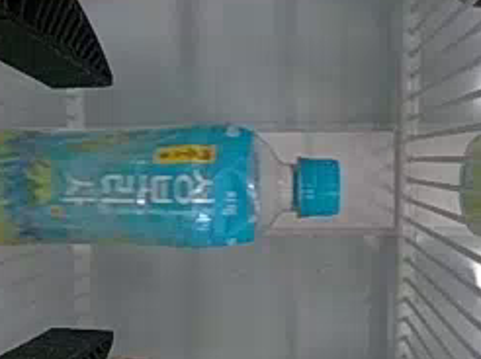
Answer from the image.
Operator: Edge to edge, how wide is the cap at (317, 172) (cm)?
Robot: 2.2 centimetres
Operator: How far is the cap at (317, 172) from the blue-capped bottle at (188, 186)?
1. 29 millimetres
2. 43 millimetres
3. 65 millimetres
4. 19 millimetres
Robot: 3
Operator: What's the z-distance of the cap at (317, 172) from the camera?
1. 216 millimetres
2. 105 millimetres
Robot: 1
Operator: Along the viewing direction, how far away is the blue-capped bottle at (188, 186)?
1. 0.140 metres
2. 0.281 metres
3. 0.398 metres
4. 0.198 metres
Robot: 4
